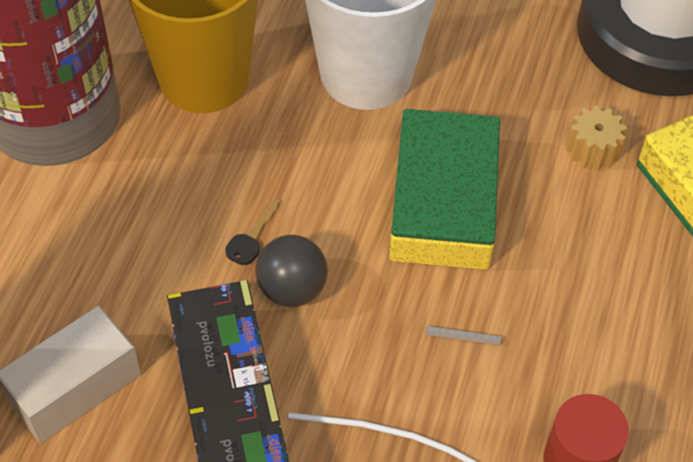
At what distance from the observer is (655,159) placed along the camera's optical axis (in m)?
0.83

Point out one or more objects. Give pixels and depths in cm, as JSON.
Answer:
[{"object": "sponge", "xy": [446, 189], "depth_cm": 80.2}]

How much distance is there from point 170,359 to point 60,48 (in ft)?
0.63

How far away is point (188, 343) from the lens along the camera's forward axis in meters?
0.74

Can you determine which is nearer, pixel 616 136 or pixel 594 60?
pixel 616 136

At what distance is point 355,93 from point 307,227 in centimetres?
9.9

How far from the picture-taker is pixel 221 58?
825 millimetres

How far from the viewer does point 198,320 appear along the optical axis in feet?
2.45

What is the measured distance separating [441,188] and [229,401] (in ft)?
0.62

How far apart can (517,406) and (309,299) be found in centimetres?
13.5

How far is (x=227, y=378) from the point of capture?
727mm

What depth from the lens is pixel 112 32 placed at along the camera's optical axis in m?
0.91

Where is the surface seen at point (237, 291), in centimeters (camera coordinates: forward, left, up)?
(75.7, 6.2, -3.4)

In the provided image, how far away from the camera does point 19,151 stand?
0.84 m

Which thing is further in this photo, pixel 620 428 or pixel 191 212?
pixel 191 212

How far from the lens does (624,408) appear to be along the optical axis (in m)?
0.76

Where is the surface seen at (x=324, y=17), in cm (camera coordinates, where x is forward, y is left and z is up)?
(80.4, 1.3, 12.9)

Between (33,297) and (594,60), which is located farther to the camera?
(594,60)
